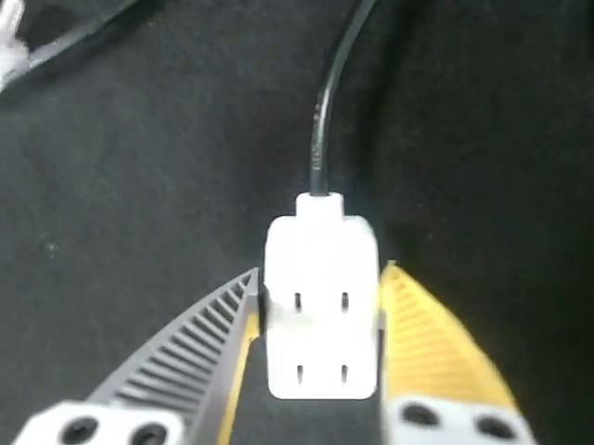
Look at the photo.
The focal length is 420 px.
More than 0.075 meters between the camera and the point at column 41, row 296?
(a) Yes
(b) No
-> (a) Yes
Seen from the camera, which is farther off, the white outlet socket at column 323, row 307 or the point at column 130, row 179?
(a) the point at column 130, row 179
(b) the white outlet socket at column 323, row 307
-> (a) the point at column 130, row 179
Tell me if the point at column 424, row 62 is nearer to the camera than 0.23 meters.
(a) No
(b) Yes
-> (b) Yes
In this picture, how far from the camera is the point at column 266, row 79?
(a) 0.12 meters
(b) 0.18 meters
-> (a) 0.12 meters
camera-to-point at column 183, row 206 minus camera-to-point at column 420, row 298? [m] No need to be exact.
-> 0.03 meters
